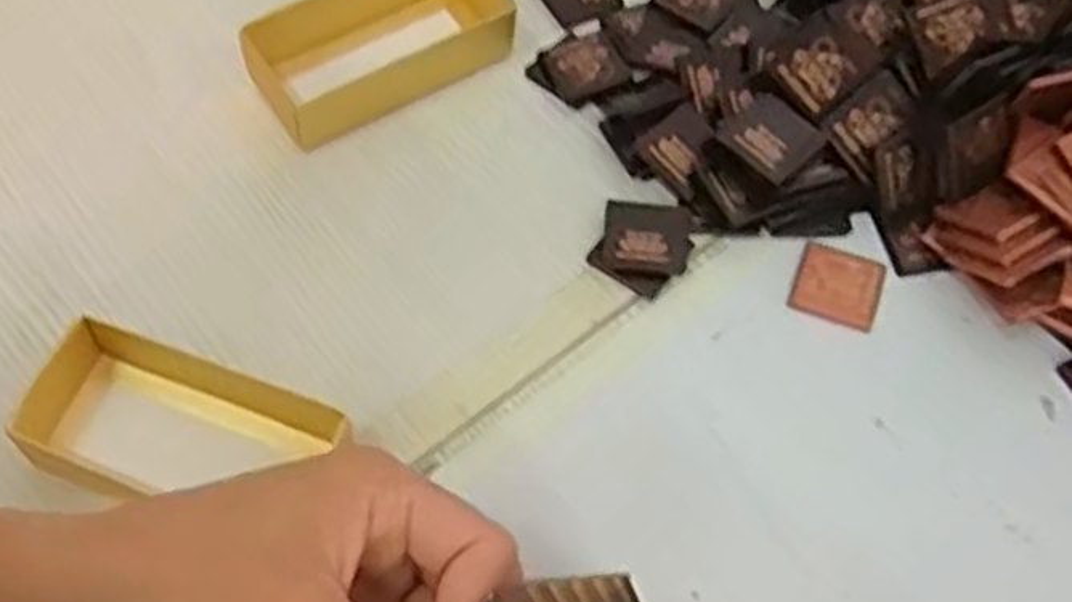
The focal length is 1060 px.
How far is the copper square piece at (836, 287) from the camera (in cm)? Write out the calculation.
Endpoints: (794, 274), (879, 302)
Real size ≈ 3.7 cm
Apparent size = sqrt((879 - 794)^2 + (302 - 274)^2) = 89 px
Distance = focal length * real size / apparent size = 1060 * 3.7 / 89 = 44.1 cm
